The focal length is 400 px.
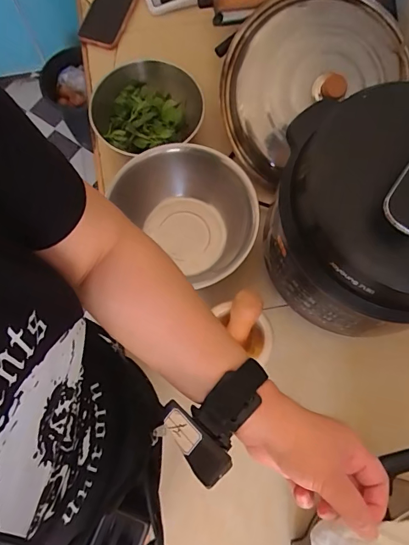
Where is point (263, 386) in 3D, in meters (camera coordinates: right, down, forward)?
(0.048, 0.091, 0.323)

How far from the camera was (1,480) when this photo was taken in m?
0.24

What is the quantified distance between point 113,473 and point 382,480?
0.23m

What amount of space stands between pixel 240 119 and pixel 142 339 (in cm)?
46.0

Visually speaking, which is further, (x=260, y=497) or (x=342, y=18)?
(x=342, y=18)

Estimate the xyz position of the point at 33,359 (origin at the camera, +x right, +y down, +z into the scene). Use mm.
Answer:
(-107, 54, 251)

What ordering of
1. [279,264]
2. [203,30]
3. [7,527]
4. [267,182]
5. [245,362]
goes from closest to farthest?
[7,527]
[245,362]
[279,264]
[267,182]
[203,30]

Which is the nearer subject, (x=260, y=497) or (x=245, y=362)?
(x=245, y=362)

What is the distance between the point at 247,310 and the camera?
0.50m

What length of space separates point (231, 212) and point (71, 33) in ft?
3.00

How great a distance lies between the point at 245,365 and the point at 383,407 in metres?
0.39

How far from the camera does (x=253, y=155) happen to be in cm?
68.4

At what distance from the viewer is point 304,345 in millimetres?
632

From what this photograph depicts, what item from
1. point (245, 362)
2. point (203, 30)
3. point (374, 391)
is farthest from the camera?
point (203, 30)

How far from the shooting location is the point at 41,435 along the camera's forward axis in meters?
0.26

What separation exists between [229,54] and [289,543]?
2.400 ft

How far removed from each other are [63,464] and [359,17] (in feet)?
2.42

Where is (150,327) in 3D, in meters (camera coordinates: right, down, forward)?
(-0.045, 0.045, 0.330)

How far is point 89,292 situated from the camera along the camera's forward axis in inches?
13.12

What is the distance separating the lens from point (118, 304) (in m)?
0.33

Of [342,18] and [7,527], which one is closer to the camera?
[7,527]

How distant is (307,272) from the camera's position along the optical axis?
46.5cm

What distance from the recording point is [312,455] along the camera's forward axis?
299mm
